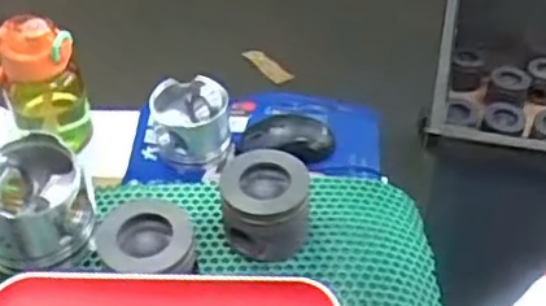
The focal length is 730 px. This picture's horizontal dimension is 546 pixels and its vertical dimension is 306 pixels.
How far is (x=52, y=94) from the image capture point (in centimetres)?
86.4

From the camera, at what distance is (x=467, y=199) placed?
3.571 feet

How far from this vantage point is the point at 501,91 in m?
1.75

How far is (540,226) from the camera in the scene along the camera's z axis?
1.12 metres

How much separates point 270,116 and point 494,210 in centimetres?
38.7

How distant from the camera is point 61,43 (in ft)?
2.64

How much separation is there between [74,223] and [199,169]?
0.18m

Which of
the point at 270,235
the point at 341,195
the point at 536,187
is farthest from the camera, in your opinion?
the point at 536,187

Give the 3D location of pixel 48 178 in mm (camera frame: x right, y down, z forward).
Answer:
(-227, 26, 740)

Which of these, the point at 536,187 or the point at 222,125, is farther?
the point at 536,187

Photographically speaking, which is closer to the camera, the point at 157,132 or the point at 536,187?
the point at 157,132

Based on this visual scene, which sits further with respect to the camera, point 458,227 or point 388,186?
point 458,227

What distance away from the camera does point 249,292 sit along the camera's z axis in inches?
9.71

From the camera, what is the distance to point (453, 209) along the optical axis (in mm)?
1092

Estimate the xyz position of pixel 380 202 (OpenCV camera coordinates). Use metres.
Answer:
(0.123, 0.057, 0.839)

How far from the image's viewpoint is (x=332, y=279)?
29.27 inches

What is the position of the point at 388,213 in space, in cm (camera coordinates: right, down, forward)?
(13.1, 6.8, 83.1)

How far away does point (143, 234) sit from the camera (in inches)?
27.42

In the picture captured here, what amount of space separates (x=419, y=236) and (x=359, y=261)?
10.4cm

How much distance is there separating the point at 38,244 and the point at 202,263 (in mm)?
163

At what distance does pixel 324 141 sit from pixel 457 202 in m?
0.29

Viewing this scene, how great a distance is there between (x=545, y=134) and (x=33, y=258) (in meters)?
1.32

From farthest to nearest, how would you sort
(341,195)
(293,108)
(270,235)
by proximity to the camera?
(293,108) → (341,195) → (270,235)
